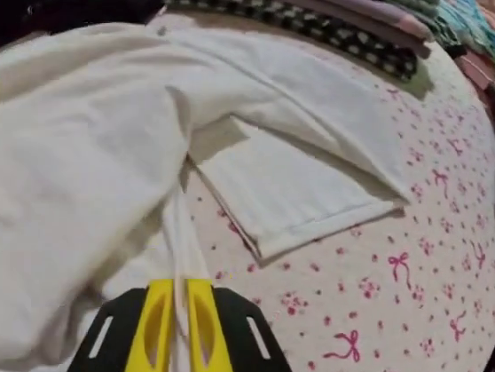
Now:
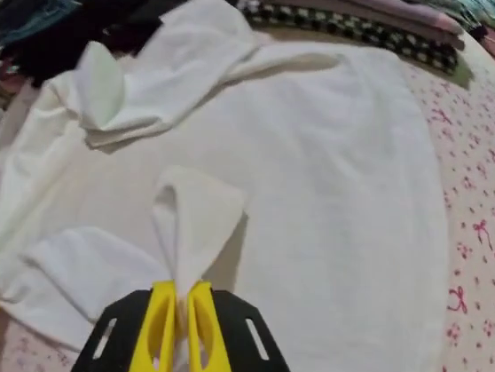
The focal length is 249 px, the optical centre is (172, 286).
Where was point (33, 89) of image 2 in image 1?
out of view
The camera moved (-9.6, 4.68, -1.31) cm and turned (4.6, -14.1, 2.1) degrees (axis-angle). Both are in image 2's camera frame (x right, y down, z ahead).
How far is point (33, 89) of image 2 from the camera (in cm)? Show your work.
In image 1: out of view, so can't triangulate
Estimated depth ≈ 61.9 cm
